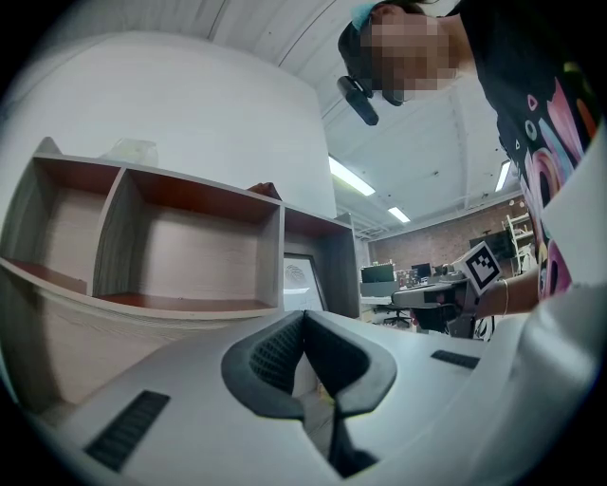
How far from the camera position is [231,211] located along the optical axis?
0.314 m

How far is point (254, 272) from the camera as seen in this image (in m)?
0.364

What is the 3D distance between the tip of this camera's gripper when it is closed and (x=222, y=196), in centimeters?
26.6

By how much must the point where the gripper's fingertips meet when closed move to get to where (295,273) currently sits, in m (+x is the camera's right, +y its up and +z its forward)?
(-0.035, -0.039, 0.300)

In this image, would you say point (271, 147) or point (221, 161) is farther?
point (271, 147)

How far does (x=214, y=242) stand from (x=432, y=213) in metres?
5.377

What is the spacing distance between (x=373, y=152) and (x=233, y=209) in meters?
2.490

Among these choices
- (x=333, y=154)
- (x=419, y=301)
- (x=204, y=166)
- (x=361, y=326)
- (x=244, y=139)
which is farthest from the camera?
(x=333, y=154)

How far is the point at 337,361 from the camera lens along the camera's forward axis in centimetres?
6.9

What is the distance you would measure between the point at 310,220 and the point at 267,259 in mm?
161

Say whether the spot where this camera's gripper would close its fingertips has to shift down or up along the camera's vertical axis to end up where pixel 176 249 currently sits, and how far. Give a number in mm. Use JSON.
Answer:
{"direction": "up", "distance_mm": 38}

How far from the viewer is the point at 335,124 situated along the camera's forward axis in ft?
5.188

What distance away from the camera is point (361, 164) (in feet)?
7.276

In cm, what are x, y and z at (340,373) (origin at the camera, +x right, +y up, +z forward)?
(2.1, -7.8, 6.6)

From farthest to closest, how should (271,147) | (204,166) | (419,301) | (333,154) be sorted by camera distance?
1. (333,154)
2. (271,147)
3. (204,166)
4. (419,301)

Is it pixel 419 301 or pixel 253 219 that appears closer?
pixel 419 301

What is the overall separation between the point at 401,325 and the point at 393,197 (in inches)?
119.70

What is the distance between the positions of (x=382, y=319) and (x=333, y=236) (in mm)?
3594

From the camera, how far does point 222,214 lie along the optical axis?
322 millimetres

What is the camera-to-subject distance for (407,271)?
2137 mm

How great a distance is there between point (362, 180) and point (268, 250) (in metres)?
2.155

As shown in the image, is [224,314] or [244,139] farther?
[244,139]

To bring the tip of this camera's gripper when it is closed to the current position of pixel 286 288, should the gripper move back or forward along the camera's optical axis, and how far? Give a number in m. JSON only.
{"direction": "forward", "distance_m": 0.256}

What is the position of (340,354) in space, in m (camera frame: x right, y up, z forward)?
(0.020, -0.064, 0.068)

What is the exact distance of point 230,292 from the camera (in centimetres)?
31.5

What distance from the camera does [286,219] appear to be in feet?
1.231

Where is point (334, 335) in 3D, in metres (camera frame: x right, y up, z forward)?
(0.017, -0.054, 0.073)
